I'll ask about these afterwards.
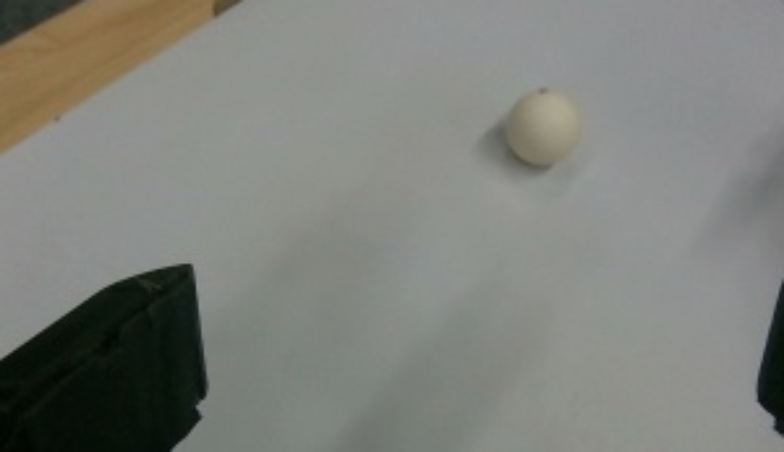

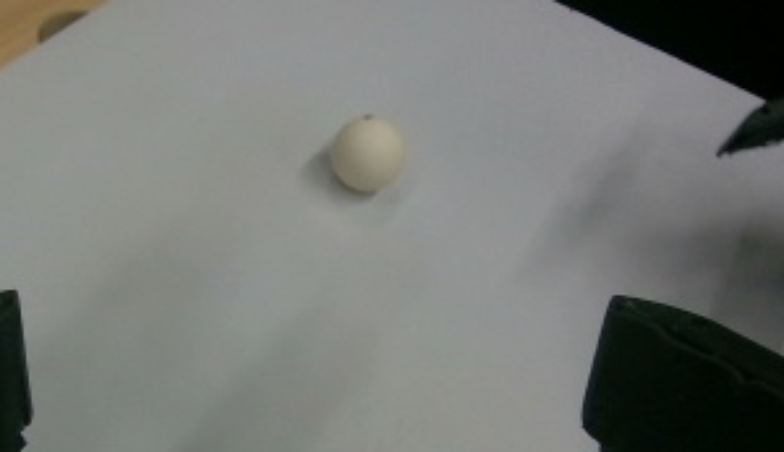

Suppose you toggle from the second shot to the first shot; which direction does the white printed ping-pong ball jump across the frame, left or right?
Right
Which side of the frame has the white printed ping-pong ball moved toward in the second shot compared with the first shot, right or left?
Left
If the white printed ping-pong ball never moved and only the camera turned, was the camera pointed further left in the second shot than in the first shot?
No
